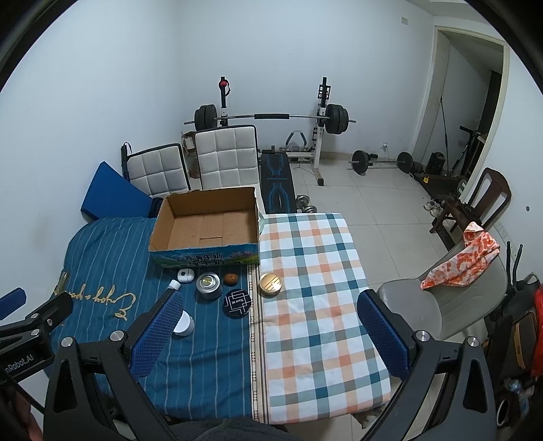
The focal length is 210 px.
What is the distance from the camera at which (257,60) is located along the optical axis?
5.143 ft

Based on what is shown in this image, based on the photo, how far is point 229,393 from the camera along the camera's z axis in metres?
0.37

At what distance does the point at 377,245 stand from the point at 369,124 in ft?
5.09

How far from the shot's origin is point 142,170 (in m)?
1.05

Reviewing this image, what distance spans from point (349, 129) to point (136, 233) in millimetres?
2432

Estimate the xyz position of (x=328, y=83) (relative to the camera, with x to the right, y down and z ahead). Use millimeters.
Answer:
(622, -1556, 1770)

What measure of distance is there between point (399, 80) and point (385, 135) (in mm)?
790

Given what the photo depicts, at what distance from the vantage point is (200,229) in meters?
0.72

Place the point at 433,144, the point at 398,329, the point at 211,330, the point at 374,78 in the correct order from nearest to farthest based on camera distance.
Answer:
1. the point at 398,329
2. the point at 211,330
3. the point at 374,78
4. the point at 433,144

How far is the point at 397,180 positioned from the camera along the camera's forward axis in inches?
88.47

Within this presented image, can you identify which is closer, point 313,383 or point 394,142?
point 313,383

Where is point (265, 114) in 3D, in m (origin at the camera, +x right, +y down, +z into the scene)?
(-0.035, -1.088, 1.766)

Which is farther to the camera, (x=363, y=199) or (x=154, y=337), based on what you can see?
(x=363, y=199)

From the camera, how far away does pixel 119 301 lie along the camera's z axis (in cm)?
51.4

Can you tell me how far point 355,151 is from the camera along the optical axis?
220.1 centimetres

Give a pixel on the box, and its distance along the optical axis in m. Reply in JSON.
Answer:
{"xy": [207, 223], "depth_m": 0.736}

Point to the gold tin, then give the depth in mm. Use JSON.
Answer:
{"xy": [270, 285], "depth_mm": 565}

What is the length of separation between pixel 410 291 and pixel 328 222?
0.58m

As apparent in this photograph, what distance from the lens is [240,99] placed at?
6.134 feet
